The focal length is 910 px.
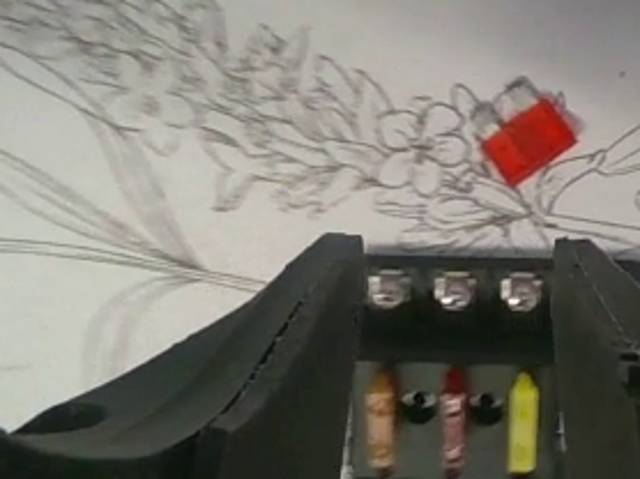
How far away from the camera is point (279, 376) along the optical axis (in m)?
0.089

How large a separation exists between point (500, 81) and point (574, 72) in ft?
0.053

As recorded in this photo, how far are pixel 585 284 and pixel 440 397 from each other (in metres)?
0.089

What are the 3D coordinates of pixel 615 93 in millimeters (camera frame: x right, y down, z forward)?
(65, -32, 190)

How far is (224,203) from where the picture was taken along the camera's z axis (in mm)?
216

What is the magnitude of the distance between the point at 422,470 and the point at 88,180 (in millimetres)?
101

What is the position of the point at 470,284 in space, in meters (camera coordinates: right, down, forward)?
(0.034, 0.010, 0.205)

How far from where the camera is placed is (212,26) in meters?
0.200

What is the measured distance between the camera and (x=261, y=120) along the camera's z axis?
0.206 metres

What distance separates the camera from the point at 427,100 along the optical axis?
19.8cm

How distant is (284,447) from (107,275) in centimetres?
14.6

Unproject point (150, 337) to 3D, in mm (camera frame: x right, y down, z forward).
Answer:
(-40, 23, 232)

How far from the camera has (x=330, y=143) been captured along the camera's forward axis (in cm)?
20.6

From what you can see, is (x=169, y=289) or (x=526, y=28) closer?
(x=526, y=28)

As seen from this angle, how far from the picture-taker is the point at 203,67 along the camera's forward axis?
8.03 inches

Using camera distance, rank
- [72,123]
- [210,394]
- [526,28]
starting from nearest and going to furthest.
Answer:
[210,394] → [526,28] → [72,123]

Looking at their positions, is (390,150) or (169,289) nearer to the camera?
(390,150)

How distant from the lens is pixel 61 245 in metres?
0.227

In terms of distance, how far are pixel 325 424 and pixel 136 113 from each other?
117mm

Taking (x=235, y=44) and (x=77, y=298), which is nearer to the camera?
(x=235, y=44)

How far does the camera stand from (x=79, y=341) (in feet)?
0.774

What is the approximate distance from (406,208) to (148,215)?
2.37 inches

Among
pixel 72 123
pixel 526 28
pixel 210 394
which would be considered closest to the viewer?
pixel 210 394
